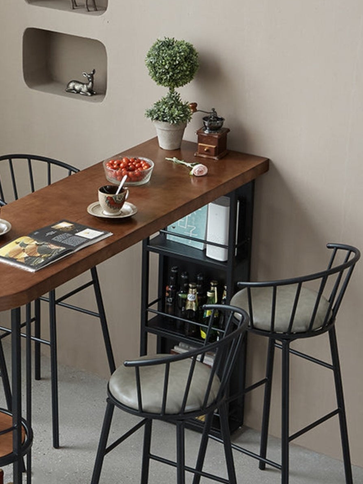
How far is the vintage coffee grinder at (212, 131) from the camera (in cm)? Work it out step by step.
Edges: (196, 103), (203, 157)
True span ≈ 19.8 cm
Span in the image = √((203 - 196)² + (157 - 103)²) = 54 px
Focal length ≈ 1040 px
Depth = focal length × true span / span in the image = 1040 × 19.8 / 54 = 381.3 cm
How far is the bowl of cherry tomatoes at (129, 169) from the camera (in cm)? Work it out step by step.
Edges: (103, 165), (153, 168)
True span ≈ 17.3 cm
Span in the image = √((153 - 103)² + (168 - 165)²) = 50 px
Depth = focal length × true span / span in the image = 1040 × 17.3 / 50 = 359.8 cm
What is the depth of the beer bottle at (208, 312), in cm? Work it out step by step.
Edges: (215, 280), (205, 339)
True span ≈ 22.5 cm
Span in the image = √((215 - 205)² + (339 - 280)²) = 60 px
Depth = focal length × true span / span in the image = 1040 × 22.5 / 60 = 390.0 cm
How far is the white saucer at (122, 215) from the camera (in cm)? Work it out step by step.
Edges: (86, 211), (137, 211)
True span ≈ 16.1 cm
Span in the image = 137 - 86 = 51 px
Depth = focal length × true span / span in the image = 1040 × 16.1 / 51 = 328.3 cm
